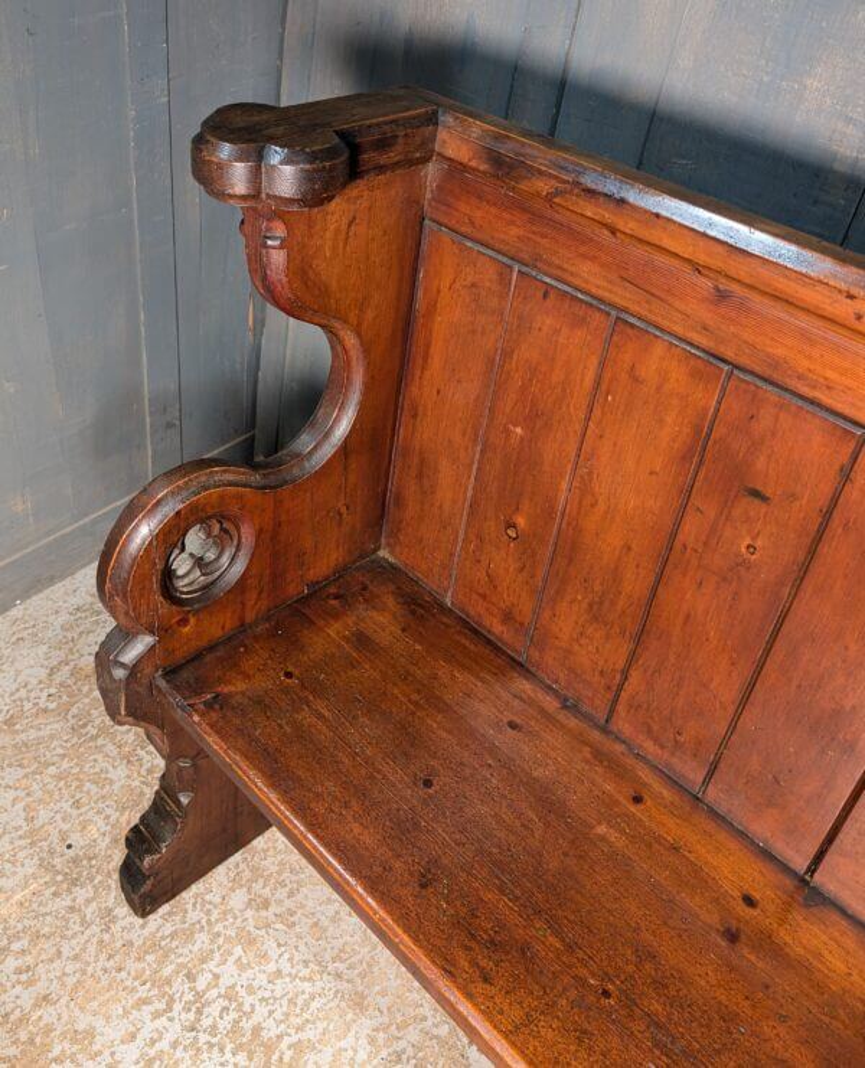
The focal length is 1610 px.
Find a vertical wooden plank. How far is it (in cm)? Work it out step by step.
Location: (728, 574)
Endpoints: (659, 761), (795, 404)
Span in pixels = sqrt((795 - 659)^2 + (761 - 404)^2) = 382 px
Physical span: about 37.3 cm
Depth = focal length * physical span / span in pixels = 1610 * 37.3 / 382 = 157.2 cm
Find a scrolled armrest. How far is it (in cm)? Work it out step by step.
Location: (345, 446)
Endpoints: (193, 653), (371, 95)
Span in pixels = sqrt((371 - 193)^2 + (653 - 95)^2) = 586 px
Physical span: about 59.6 cm
Depth = focal length * physical span / span in pixels = 1610 * 59.6 / 586 = 163.7 cm
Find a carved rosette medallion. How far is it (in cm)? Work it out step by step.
Location: (206, 561)
Endpoints: (173, 600), (238, 522)
Span in pixels = sqrt((238 - 173)^2 + (600 - 522)^2) = 102 px
Physical span: about 10.8 cm
Depth = focal length * physical span / span in pixels = 1610 * 10.8 / 102 = 170.5 cm
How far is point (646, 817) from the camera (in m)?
1.663
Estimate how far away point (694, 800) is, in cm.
169.2
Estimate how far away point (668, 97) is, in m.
1.757
